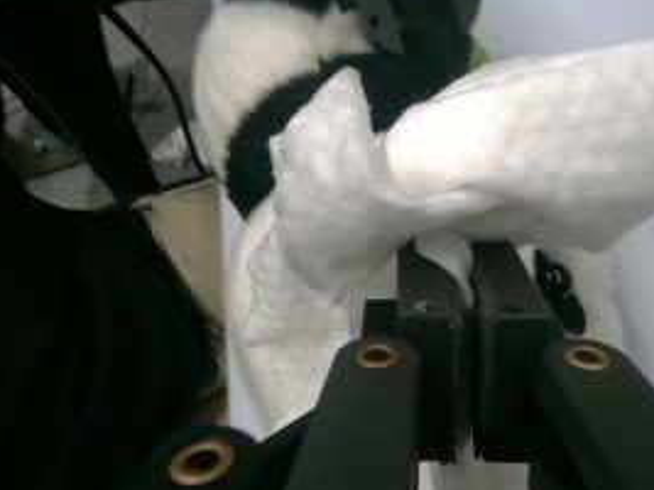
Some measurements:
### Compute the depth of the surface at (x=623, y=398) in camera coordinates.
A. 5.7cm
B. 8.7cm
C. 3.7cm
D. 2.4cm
A

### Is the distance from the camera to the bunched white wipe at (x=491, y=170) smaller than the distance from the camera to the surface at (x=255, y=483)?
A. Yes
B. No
B

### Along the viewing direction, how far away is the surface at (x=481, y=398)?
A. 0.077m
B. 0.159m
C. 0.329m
A

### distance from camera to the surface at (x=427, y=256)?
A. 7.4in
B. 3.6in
B

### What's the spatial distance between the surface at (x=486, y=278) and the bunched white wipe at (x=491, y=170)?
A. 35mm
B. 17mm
B

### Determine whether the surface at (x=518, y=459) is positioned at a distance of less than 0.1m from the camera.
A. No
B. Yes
B

